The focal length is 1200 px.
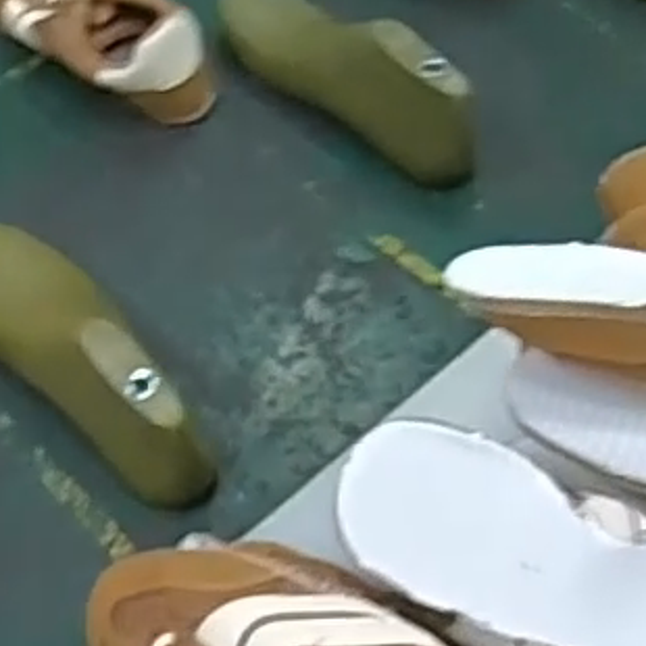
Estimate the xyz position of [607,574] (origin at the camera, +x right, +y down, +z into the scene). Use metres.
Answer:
(0.098, 0.087, 0.430)

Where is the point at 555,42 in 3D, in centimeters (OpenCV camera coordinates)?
(17.6, -21.4, 93.6)

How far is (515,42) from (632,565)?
23.32 inches

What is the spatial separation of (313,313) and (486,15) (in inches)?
12.83

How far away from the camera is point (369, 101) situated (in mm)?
808

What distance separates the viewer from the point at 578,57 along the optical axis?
0.93m

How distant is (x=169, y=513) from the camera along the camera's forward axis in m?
0.67

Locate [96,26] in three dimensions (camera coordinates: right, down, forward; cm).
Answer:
(-16.3, -21.4, 85.1)

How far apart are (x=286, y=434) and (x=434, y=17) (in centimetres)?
40.3

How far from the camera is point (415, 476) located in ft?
1.73

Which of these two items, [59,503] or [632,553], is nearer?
[632,553]

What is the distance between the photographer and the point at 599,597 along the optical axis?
42.2 centimetres

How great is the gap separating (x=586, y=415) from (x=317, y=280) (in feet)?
0.88

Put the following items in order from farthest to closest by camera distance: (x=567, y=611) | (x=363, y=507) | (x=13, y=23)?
(x=13, y=23), (x=363, y=507), (x=567, y=611)

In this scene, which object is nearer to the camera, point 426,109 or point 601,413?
point 601,413

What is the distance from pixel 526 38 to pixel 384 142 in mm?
196

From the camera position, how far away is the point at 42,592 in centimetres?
65.9

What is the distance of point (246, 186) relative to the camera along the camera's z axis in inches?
32.22

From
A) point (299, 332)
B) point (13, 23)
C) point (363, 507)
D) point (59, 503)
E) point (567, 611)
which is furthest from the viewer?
point (13, 23)

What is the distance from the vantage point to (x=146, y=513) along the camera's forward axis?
2.211 feet

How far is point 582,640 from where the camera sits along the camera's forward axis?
408 millimetres

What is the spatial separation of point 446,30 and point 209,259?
0.987 feet
